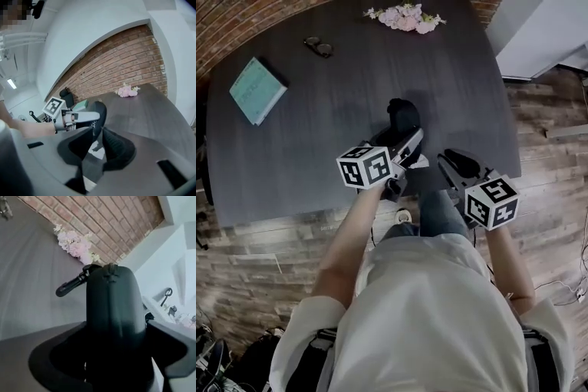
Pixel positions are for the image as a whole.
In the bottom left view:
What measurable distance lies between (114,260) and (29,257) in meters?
0.731

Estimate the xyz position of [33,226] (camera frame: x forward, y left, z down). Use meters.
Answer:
(0.310, 0.252, -0.232)

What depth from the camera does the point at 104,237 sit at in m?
0.652

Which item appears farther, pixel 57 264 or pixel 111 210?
pixel 111 210

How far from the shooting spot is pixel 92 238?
0.634 metres

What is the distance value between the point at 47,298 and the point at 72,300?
0.060 m

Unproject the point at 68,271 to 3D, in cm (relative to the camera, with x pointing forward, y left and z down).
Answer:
(30.7, 9.1, -6.5)

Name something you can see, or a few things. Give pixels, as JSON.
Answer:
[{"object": "glasses case", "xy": [110, 304]}]

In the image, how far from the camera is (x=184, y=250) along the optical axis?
770 millimetres

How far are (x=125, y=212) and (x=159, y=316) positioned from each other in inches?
41.45

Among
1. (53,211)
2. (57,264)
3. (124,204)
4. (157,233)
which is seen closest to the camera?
(57,264)

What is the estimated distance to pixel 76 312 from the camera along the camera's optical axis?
0.719ft

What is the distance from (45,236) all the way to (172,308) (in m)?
3.893

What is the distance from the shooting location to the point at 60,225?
0.356m

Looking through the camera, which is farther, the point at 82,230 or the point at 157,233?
the point at 157,233

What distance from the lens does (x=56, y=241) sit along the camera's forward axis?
387mm

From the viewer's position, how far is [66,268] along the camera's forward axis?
12.18 inches

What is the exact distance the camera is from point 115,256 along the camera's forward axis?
80.8cm
